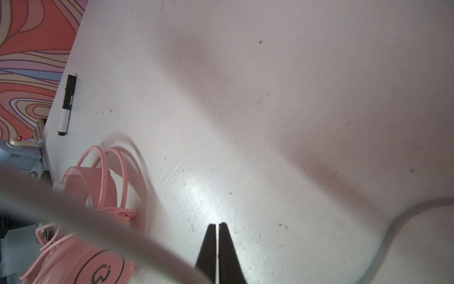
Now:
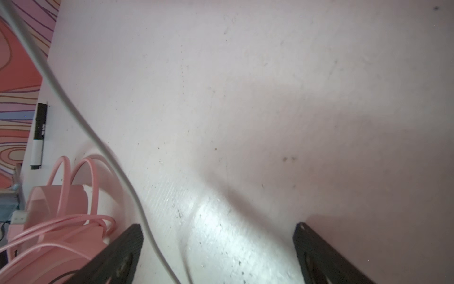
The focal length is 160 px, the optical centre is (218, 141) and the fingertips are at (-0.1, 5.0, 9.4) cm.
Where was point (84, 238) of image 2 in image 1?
[117, 225]
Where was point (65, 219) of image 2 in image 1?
[106, 210]
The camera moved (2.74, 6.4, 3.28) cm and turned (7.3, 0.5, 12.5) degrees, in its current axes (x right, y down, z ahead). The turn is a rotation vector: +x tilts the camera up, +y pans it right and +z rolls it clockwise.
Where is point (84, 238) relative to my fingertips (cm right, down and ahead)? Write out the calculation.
In image 1: (117, 225)
Lens distortion: small
Without the rotation = (117, 225) rotated by (-7.3, -0.5, -12.5) degrees = (131, 276)
Shift in x = 131 - 84 = 47 px
Pixels from centre = 131 - 218 = -87 px
Depth = (focal length * move right - pixels from centre * move ahead) / shift = (160 * 2.74 - (-87) * 3.28) / 47 = (438.4 - (-285.36)) / 47 = 723.76 / 47 = 15.4 cm
Right of the camera ~ -12.9 cm
Down from the camera ~ 8.8 cm
From the fingertips = (right, down, depth) - fingertips = (-12.9, 8.8, 15.4) - (-0.1, 5.0, 9.4) = (-12.8, 3.8, 6.0) cm
If I closed now, would that point be between the fingertips? no
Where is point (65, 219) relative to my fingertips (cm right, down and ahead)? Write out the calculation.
In image 1: (106, 210)
Lens distortion: small
Without the rotation = (106, 210) rotated by (-7.3, -0.5, -12.5) degrees = (117, 262)
Shift in x = 117 - 65 = 52 px
Pixels from centre = 117 - 218 = -101 px
Depth = (focal length * move right - pixels from centre * move ahead) / shift = (160 * 2.74 - (-101) * 3.28) / 52 = (438.4 - (-331.28)) / 52 = 769.68 / 52 = 14.8 cm
Right of the camera ~ -14.1 cm
Down from the camera ~ 6.8 cm
From the fingertips = (right, down, depth) - fingertips = (-14.1, 6.8, 14.8) - (-0.1, 5.0, 9.4) = (-14.0, 1.8, 5.4) cm
If I closed now, would that point be between the fingertips? no
